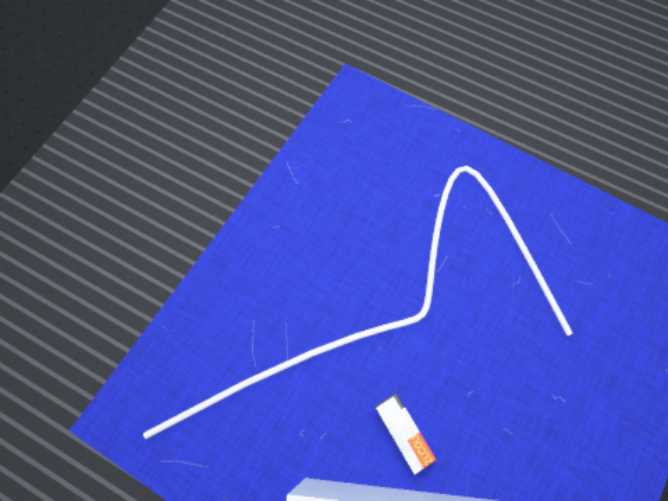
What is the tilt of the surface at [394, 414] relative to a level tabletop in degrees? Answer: 0°
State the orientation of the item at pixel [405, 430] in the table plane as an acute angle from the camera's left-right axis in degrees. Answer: 60°
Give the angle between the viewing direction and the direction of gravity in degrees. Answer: 19°
